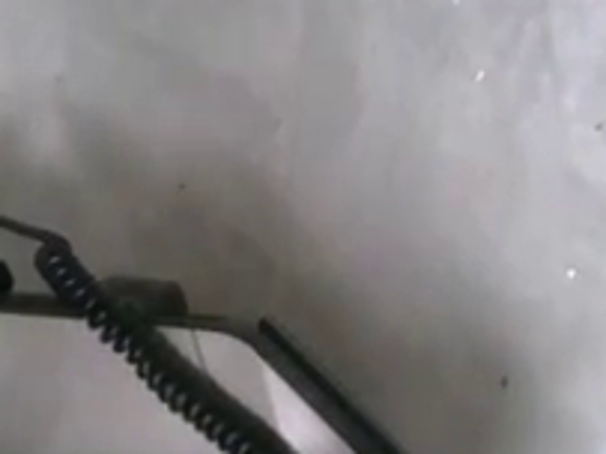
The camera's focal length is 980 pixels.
| farther from camera (the surface at 16,431 vs the surface at 383,162) | the surface at 383,162 |
| Euclidean the surface at 305,180–the surface at 305,437 | 0.27m |
| depth reading for the surface at 580,207 | 0.69m |
| depth diff the surface at 431,156 - the surface at 305,437 | 0.22m |
| the surface at 601,359 camera distance | 0.68m |
